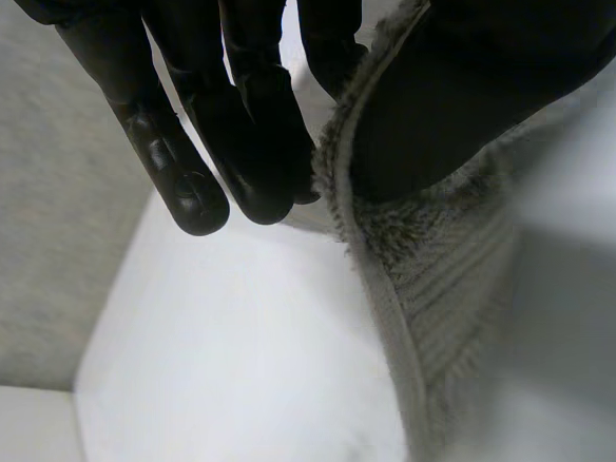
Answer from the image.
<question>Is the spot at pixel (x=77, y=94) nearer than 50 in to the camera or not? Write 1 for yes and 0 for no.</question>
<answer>1</answer>
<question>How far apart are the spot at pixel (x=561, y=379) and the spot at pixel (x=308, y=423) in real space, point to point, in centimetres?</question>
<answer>Around 14.6 cm, point to point.</answer>
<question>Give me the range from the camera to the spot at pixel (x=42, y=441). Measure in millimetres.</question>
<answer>I'd estimate 532 mm.</answer>
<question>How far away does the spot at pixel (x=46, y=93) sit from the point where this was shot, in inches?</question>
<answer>Around 22.9 in.</answer>
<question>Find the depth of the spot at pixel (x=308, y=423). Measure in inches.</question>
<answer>Around 10.1 in.</answer>
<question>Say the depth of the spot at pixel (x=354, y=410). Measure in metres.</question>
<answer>The depth is 0.234 m.</answer>
